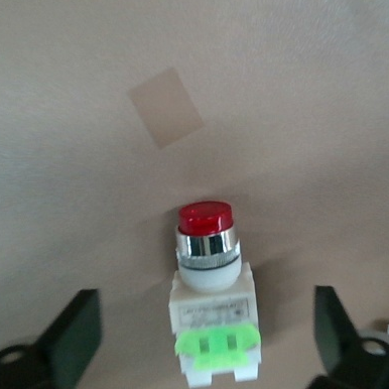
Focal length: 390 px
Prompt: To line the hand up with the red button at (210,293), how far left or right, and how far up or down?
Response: 0.0 cm right, 0.3 cm up

